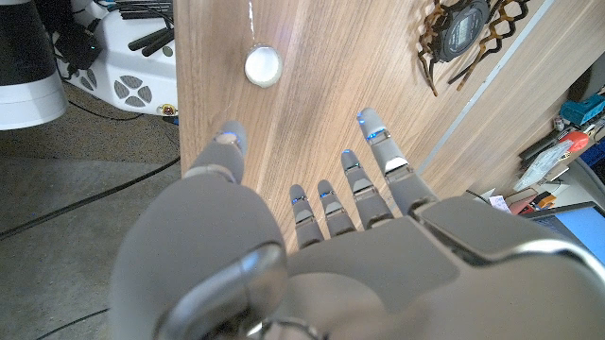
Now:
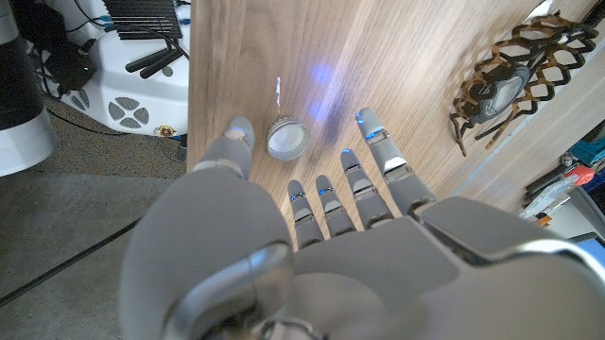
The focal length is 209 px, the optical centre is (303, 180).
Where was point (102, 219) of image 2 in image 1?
[112, 200]
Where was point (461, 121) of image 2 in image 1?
[428, 57]
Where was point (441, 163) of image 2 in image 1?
[418, 110]
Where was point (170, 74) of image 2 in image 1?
[170, 54]
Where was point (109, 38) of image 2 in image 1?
[112, 17]
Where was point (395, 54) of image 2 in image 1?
out of view
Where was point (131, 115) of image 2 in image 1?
[135, 94]
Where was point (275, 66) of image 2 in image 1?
out of view
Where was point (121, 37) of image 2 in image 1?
[123, 16]
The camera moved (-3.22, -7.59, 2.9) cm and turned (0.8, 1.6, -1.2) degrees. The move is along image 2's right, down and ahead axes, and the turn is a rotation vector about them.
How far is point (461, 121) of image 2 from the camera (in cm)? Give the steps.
Same point in image 1: (428, 57)
Lens distortion: small, but non-square pixels can throw off triangulation
Depth ≈ 26.9 cm
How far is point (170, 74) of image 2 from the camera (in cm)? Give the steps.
Same point in image 1: (170, 54)
Lens distortion: small, but non-square pixels can throw off triangulation
Depth ≈ 62.0 cm
